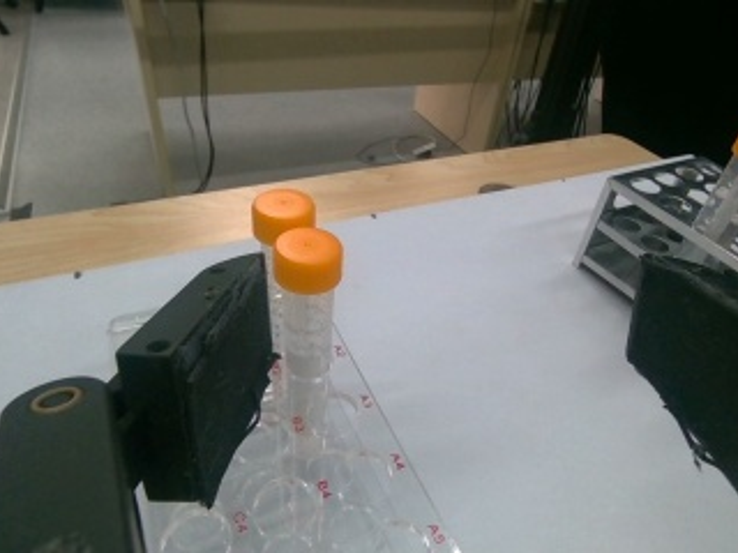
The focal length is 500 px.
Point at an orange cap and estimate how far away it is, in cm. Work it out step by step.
Pixel: (307, 252)
Edges: (275, 261), (342, 261)
Apparent size = 342 - 275 = 67 px
Physical size ~ 1.9 cm
Depth = focal length * physical size / apparent size = 500 * 1.9 / 67 = 14.2 cm
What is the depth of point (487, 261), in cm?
36.0
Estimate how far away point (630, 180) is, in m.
0.324
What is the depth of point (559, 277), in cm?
35.5
